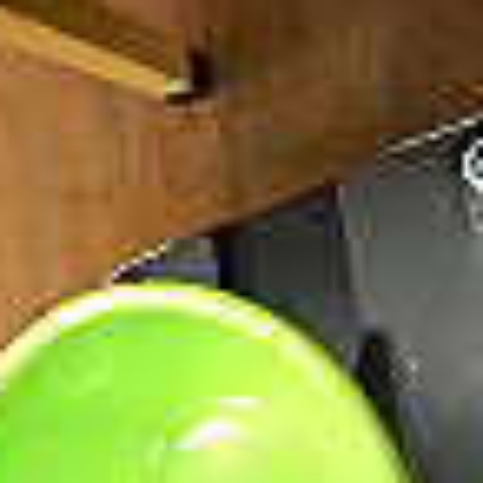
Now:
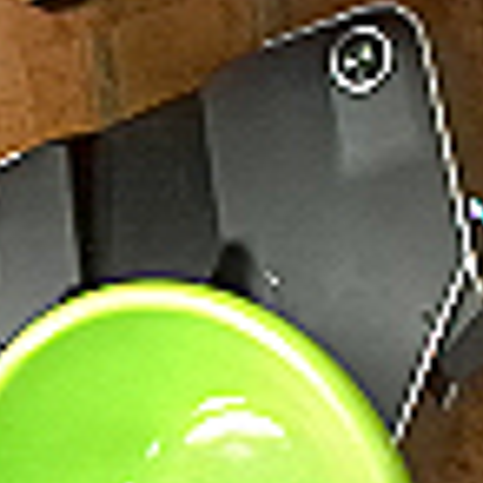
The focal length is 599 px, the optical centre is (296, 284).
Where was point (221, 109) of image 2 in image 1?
[357, 206]
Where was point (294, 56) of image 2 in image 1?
[423, 160]
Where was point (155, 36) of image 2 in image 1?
[275, 121]
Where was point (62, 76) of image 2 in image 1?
[191, 160]
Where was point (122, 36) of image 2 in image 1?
[246, 123]
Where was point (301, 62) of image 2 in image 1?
[431, 166]
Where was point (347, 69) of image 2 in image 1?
[479, 172]
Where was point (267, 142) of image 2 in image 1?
[403, 237]
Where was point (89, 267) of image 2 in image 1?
hidden
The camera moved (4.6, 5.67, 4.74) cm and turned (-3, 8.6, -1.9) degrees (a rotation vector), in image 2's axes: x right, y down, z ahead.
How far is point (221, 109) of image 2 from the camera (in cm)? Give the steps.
Same point in image 1: (357, 206)
Lens distortion: small
With the camera's turn undone = (357, 206) rotated by (3, -8.6, 1.9) degrees = (270, 175)
Parallax in y = 175 - 109 = 66 px
Pixels from centre = 175 - 284 = -109 px
Depth = (focal length * move down - pixels from centre * move ahead) / parallax = (599 * 5.67 - (-109) * 4.74) / 66 = (3396.33 - (-516.66)) / 66 = 3912.99 / 66 = 59.3 cm
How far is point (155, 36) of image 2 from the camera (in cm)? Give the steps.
Same point in image 1: (275, 121)
Lens distortion: small
With the camera's turn undone = (275, 121) rotated by (3, -8.6, 1.9) degrees = (189, 82)
Parallax in y = 82 - 36 = 46 px
Pixels from centre = 82 - 284 = -202 px
Depth = (focal length * move down - pixels from centre * move ahead) / parallax = (599 * 5.67 - (-202) * 4.74) / 46 = (3396.33 - (-957.48)) / 46 = 4353.81 / 46 = 94.6 cm
